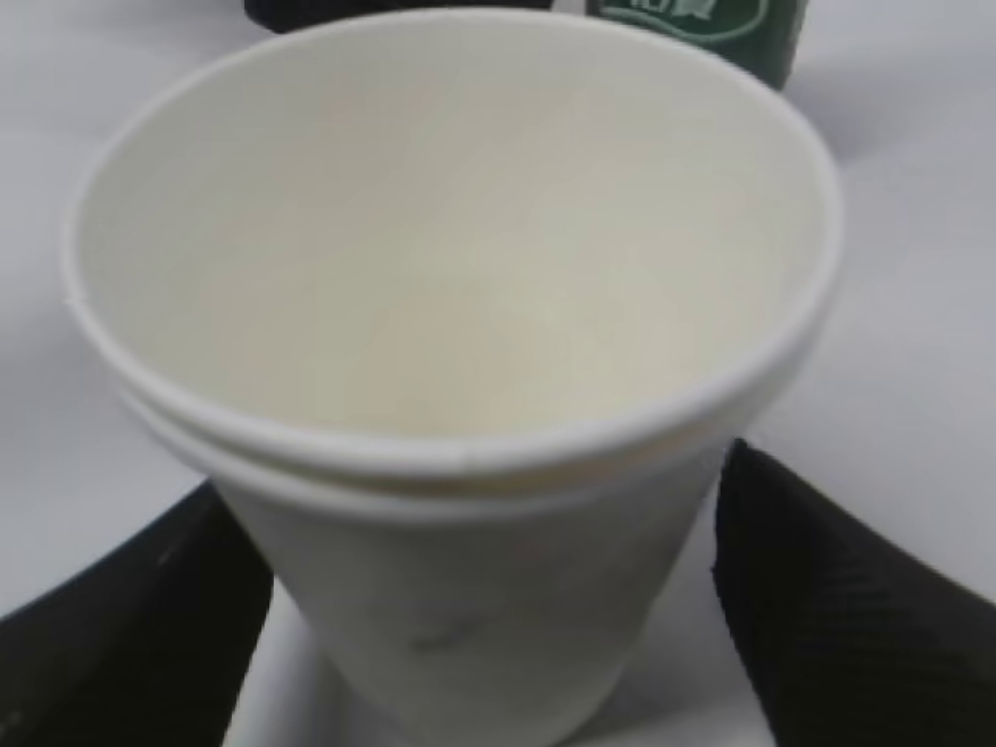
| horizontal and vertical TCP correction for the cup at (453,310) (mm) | left: 6, up: 25 |
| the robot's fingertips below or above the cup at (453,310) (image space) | below |
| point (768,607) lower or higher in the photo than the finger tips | lower |
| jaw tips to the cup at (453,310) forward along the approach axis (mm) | 21 |
